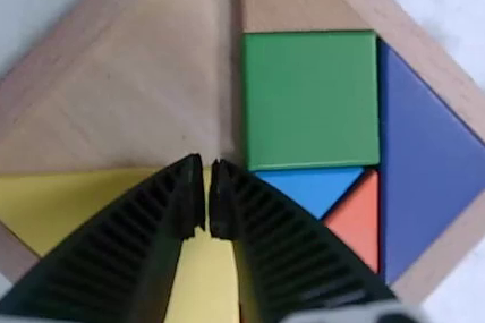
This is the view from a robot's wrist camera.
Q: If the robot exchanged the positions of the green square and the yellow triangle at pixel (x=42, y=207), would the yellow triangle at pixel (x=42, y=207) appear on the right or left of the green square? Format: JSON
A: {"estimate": "right"}
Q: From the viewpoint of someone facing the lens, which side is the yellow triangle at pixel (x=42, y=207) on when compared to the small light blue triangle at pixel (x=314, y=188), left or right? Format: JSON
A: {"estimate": "right"}
